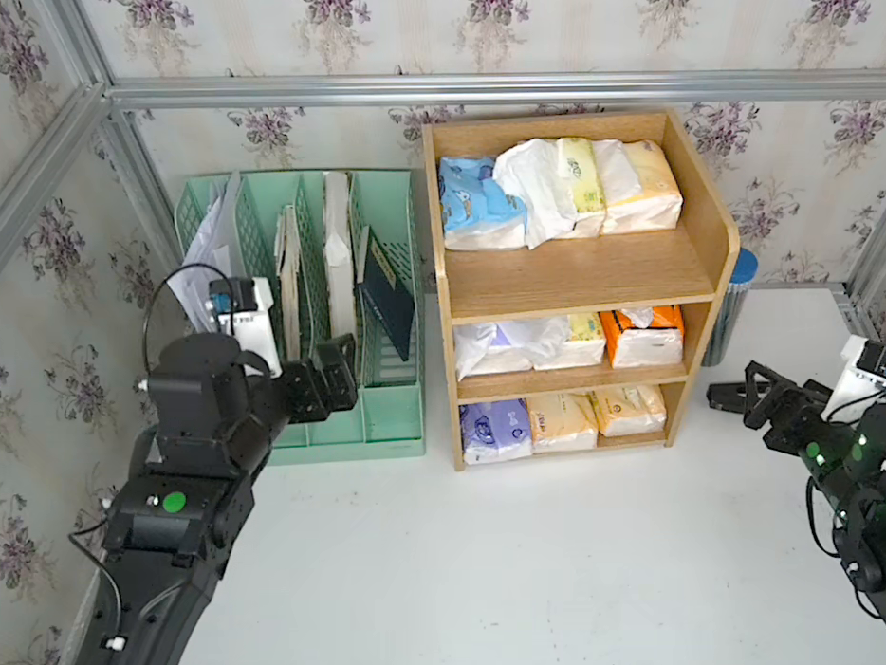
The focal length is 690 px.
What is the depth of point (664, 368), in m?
0.899
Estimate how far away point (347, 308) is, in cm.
97.8
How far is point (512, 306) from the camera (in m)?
0.766
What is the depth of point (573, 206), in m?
0.793
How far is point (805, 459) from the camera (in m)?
0.692
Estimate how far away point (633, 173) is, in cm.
83.1
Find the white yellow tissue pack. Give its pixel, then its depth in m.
(569, 340), 0.865 m
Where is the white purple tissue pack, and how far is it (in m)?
(482, 347), 0.847 m
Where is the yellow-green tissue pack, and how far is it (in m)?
(559, 182), 0.817 m
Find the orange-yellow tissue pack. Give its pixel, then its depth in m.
(640, 190), 0.812 m
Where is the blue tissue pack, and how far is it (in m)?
(479, 214), 0.792 m
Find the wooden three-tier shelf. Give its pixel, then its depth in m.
(581, 264), 0.816 m
